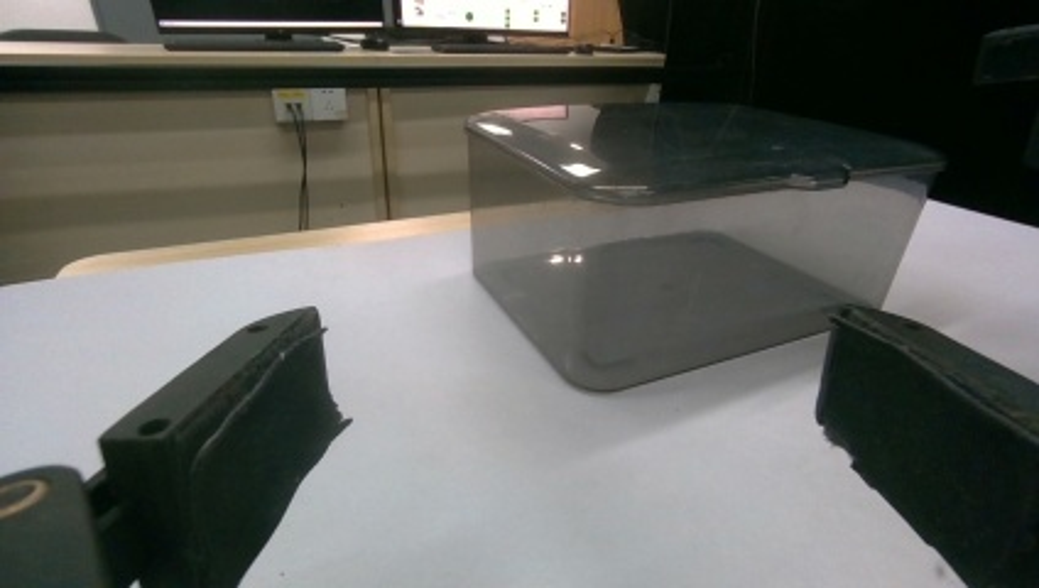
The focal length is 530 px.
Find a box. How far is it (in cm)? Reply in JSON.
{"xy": [684, 231], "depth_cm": 22.5}
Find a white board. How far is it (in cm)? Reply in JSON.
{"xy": [405, 405], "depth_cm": 24.2}
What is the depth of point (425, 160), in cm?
154.3
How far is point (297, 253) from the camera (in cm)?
38.5
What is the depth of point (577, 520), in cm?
18.9
